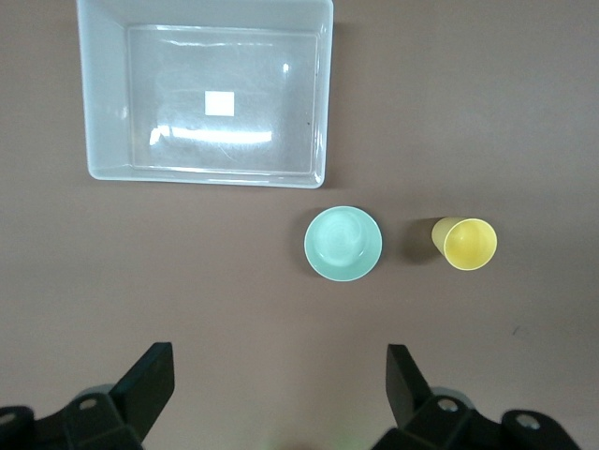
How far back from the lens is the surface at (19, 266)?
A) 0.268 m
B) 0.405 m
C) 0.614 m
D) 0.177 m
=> C
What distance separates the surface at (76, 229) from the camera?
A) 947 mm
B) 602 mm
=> B
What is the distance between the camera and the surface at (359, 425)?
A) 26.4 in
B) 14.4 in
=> A
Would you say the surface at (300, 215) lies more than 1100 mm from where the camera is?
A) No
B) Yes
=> A
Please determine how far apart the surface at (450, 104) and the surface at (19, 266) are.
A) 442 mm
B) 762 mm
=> B
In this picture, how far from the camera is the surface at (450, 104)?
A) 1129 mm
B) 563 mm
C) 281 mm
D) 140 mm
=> B
